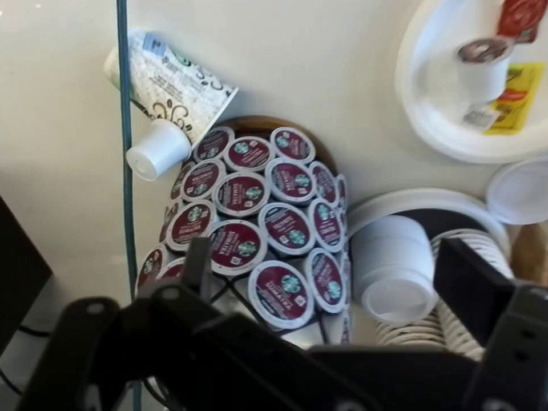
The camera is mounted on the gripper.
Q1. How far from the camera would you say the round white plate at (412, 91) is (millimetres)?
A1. Approximately 436 mm.

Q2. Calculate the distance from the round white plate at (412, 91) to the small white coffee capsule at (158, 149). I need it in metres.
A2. Approximately 0.260 m.

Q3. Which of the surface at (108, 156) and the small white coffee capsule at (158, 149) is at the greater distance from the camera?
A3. The surface at (108, 156).

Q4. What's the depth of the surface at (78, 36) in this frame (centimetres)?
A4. Approximately 42.6 cm.

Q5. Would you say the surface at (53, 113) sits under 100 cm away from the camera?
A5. Yes.

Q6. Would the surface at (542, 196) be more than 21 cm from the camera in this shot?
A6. Yes.

